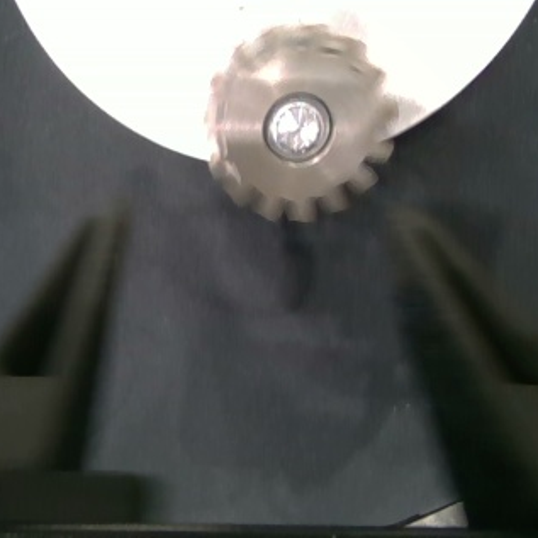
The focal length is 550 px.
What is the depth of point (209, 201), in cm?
15.9
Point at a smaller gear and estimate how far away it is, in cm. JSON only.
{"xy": [299, 111], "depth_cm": 11.5}
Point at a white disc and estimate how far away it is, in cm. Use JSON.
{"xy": [141, 22], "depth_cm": 13.6}
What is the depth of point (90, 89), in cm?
14.3
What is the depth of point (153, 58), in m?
0.139
